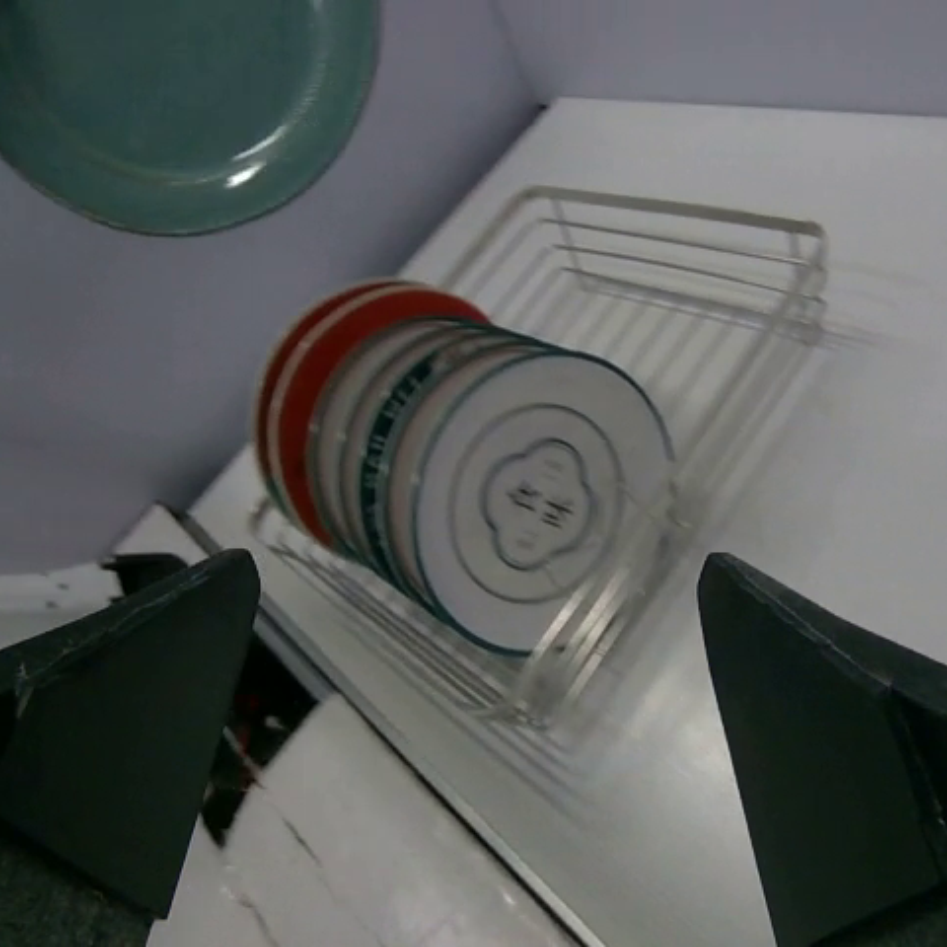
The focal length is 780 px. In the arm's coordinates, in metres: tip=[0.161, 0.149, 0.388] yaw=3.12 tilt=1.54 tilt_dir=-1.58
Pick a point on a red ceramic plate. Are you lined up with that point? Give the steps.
Red ceramic plate: at (326, 346)
Where the gripper would land, going straight down: (817, 886)
Offset right in the picture ≈ -0.212 m
Offset up in the picture ≈ 0.311 m
Picture right, in the arm's axes = (cos(yaw), sin(yaw)) = (cos(3.12), sin(3.12)) = (-1.000, 0.022)
Picture up, in the arm's axes = (-sin(yaw), cos(yaw)) = (-0.022, -1.000)
Move = offset right * picture right + offset up * picture up = -0.212 * (-1.000, 0.022) + 0.311 * (-0.022, -1.000) = (0.205, -0.316) m
New position = tip + move = (0.161, 0.149) + (0.205, -0.316) = (0.366, -0.167) m
Distance to move = sqrt(0.205^2 + (-0.316)^2) = 0.377 m
Lined up (within 0.02 m)? 0.377 >= 0.02, so no
